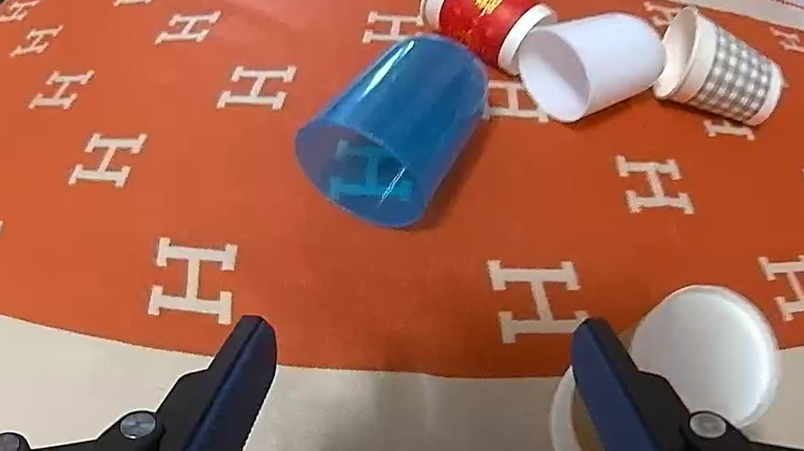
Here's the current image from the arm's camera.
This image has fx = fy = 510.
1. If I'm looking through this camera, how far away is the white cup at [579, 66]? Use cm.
Around 29.7 centimeters
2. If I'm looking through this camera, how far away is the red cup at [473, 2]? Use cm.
Around 32.9 centimeters
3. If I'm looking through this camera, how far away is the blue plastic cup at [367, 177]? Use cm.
Around 28.1 centimeters
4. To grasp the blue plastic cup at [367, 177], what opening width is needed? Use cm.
Around 6.6 centimeters
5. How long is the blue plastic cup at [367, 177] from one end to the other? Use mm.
Around 110 millimeters
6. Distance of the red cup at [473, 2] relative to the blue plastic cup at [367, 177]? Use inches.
Around 5.7 inches
